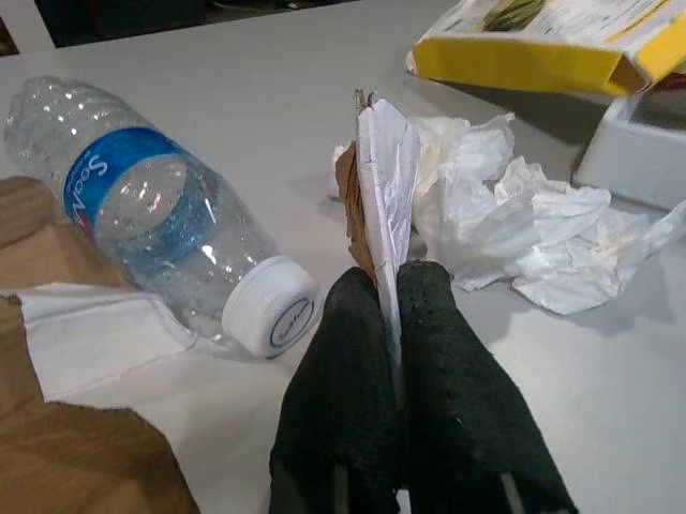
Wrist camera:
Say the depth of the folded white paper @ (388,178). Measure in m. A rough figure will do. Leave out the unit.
0.09

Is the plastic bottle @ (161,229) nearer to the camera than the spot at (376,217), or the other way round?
spot at (376,217)

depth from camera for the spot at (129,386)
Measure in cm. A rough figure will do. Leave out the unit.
13

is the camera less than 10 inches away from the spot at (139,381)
Yes.

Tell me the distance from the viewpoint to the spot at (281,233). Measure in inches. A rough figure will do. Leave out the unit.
8

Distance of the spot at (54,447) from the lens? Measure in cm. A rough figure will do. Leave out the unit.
11

